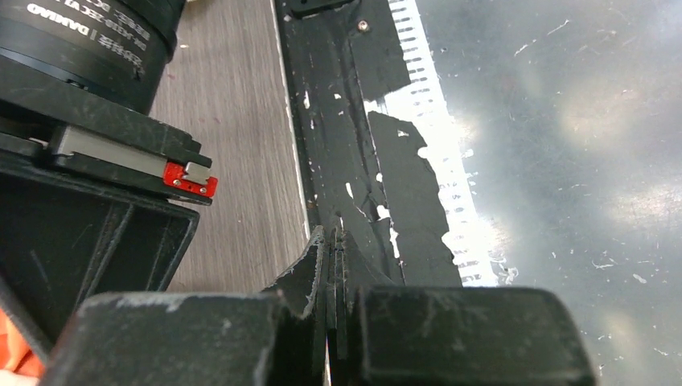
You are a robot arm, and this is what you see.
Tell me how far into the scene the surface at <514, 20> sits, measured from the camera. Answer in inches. 12.4 inches
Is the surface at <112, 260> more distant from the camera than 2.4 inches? yes
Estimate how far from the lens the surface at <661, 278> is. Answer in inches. 10.1 inches
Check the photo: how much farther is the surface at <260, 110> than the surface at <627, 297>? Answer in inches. 2.8 inches
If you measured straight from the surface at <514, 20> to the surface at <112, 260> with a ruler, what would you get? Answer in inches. 14.1 inches
